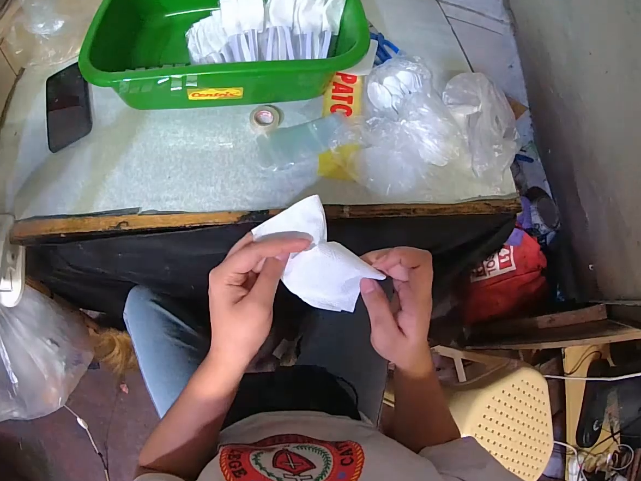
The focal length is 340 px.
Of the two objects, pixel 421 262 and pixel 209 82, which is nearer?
pixel 421 262

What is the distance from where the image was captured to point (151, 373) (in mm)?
542

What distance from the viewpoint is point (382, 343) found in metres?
0.281

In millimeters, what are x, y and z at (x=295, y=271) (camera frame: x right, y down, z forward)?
(-21, 27, 292)

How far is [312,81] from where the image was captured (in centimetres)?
44.1

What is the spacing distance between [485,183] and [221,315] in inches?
16.95

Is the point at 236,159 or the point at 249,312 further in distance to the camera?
the point at 236,159

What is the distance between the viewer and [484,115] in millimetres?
460

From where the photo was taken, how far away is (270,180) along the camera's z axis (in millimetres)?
430

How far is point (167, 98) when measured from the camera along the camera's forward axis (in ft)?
1.250

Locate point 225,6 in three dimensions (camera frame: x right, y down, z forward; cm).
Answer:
(-13.6, -33.3, 37.8)

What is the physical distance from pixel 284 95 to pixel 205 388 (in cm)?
39.3

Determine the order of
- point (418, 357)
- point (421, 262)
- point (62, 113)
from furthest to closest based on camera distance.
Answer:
point (62, 113), point (418, 357), point (421, 262)

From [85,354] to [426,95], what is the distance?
863 mm

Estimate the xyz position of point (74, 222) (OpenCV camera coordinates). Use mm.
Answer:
(-328, -22, 358)

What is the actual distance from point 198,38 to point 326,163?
0.915ft

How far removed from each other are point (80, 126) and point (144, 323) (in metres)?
0.385

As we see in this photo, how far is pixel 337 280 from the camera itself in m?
0.288

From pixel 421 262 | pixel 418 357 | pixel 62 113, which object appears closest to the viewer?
pixel 421 262

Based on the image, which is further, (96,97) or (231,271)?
(96,97)

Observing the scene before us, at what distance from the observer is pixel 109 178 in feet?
1.274

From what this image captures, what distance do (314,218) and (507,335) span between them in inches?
42.25

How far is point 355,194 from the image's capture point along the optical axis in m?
0.442
